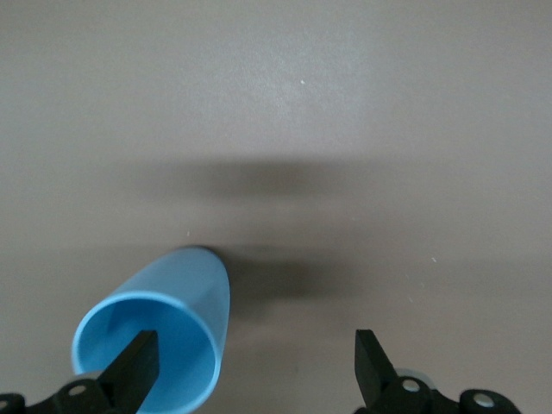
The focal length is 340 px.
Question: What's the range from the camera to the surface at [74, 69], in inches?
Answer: Approx. 9.5 inches.

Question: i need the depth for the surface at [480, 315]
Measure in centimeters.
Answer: Approx. 29.5 centimeters.

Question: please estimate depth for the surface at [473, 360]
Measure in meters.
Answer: Approx. 0.308 meters.

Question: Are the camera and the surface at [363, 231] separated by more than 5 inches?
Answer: Yep.

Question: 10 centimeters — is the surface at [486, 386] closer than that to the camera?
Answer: Nope.

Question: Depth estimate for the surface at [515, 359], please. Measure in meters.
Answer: Approx. 0.307 meters.

